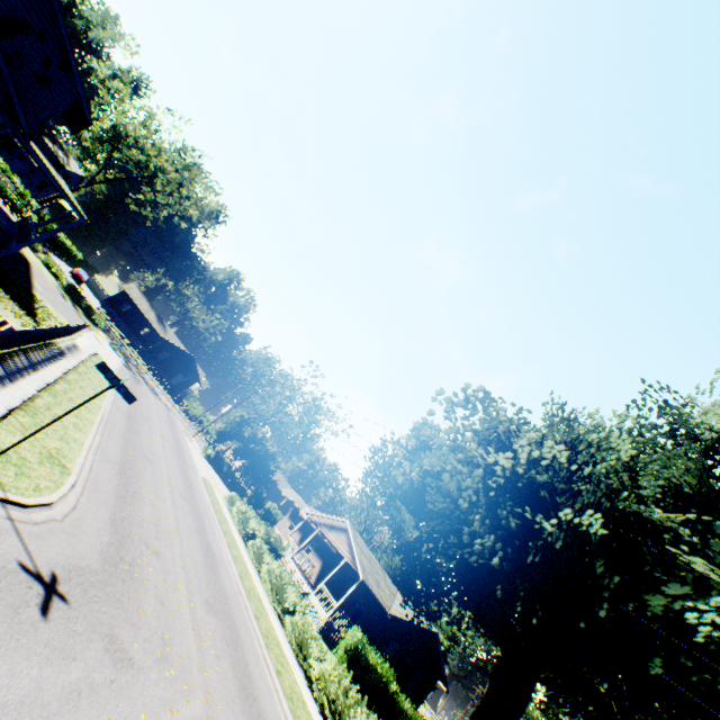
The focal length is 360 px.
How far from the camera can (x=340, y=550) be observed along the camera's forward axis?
2992cm

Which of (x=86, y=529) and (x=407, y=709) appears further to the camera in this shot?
(x=407, y=709)

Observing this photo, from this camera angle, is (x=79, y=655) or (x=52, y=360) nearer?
(x=79, y=655)

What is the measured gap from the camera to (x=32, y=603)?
16.9 feet

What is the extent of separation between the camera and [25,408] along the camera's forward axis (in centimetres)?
899

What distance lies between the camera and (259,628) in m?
13.5

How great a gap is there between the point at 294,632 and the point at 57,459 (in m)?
13.3

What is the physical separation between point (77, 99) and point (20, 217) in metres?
12.5

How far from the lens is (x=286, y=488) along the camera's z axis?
79.1 m

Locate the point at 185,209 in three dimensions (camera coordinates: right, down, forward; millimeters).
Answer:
(-24358, -20912, 50125)

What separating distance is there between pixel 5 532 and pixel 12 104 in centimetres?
1497

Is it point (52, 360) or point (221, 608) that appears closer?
point (221, 608)

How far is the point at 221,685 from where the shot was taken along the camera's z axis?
8305 millimetres

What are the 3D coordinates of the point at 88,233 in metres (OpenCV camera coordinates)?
(-57.17, -26.63, 75.75)

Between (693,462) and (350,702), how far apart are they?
1748 centimetres

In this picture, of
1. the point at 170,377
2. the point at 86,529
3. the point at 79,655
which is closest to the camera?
the point at 79,655

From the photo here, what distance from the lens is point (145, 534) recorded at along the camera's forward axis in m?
10.5

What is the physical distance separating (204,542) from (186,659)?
8.32 meters

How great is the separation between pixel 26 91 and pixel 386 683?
135ft

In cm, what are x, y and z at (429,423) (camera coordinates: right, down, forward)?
(326, 300, 1698)

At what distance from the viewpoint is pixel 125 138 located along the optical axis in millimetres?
50688

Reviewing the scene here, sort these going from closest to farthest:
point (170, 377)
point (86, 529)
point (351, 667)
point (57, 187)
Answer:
1. point (86, 529)
2. point (57, 187)
3. point (351, 667)
4. point (170, 377)

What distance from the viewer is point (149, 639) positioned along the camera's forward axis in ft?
23.2
